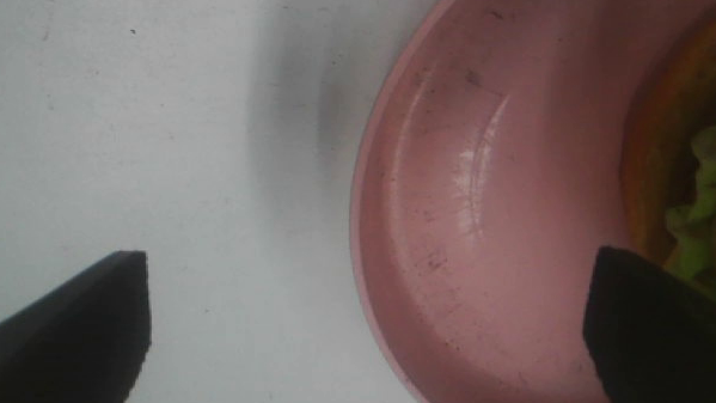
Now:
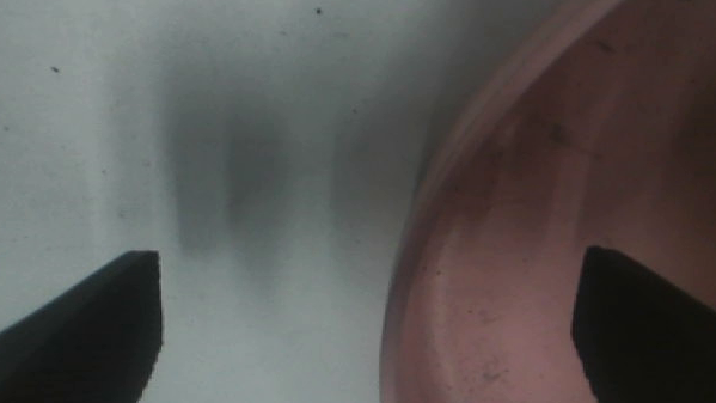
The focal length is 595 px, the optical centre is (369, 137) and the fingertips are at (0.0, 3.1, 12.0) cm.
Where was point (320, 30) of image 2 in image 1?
[310, 5]
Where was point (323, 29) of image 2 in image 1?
[312, 4]
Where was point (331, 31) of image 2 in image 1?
[317, 6]
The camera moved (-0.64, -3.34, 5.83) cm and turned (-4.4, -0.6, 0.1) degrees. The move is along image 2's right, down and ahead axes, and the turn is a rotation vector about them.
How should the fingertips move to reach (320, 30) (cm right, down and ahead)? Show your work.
In image 1: (310, 5)
Lens distortion: small
With the camera's turn undone = (310, 5) rotated by (4.4, 0.6, -0.1) degrees = (315, -44)
Disparity in y = -44 - 30 = -74 px
Pixels from centre = -44 - 137 = -181 px
Depth = (focal length * move down - pixels from centre * move ahead) / disparity = (595 * (-3.34) - (-181) * 5.83) / (-74) = (-1987.3 - (-1055.23)) / (-74) = -932.07 / (-74) = 12.6 cm
Right of the camera = (x - centre x) * depth / focal length = (320 - 369) * 12.6 / 595 = -1.0 cm
Down from the camera = (y - centre y) * depth / focal length = (30 - 137) * 12.6 / 595 = -2.3 cm
Offset = (right, down, depth) - fingertips = (-1.0, -2.3, 12.6) - (0.0, 3.1, 12.0) = (-1.0, -5.4, 0.6) cm
Between the fingers? no
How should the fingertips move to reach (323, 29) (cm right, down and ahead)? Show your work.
In image 1: (312, 4)
Lens distortion: small
With the camera's turn undone = (312, 4) rotated by (4.4, 0.6, -0.1) degrees = (317, -45)
Disparity in y = -45 - 29 = -74 px
Pixels from centre = -45 - 137 = -182 px
Depth = (focal length * move down - pixels from centre * move ahead) / disparity = (595 * (-3.34) - (-182) * 5.83) / (-74) = (-1987.3 - (-1061.06)) / (-74) = -926.24 / (-74) = 12.5 cm
Right of the camera = (x - centre x) * depth / focal length = (323 - 369) * 12.5 / 595 = -1.0 cm
Down from the camera = (y - centre y) * depth / focal length = (29 - 137) * 12.5 / 595 = -2.3 cm
Offset = (right, down, depth) - fingertips = (-1.0, -2.3, 12.5) - (0.0, 3.1, 12.0) = (-1.0, -5.4, 0.5) cm
Between the fingers? no
